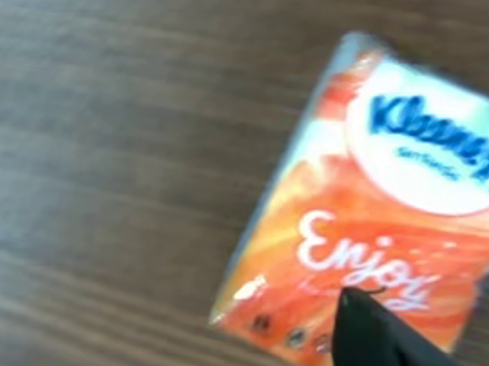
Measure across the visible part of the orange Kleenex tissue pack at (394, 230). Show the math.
Real size ≈ 4.8 cm
Opposite edges: (276, 171), (486, 277)
Size in the image = √((486 − 276)² + (277 − 171)²) = 235 px
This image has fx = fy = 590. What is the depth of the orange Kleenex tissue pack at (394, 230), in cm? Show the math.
Depth = focal length × real size / size in the image = 590 × 4.8 / 235 = 12.1 cm
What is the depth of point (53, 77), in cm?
16.4
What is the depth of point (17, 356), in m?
0.18
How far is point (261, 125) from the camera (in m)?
0.15
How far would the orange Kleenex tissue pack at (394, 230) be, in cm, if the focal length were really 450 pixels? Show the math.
Depth = focal length × real size / size in the image = 450 × 4.8 / 235 = 9.2 cm
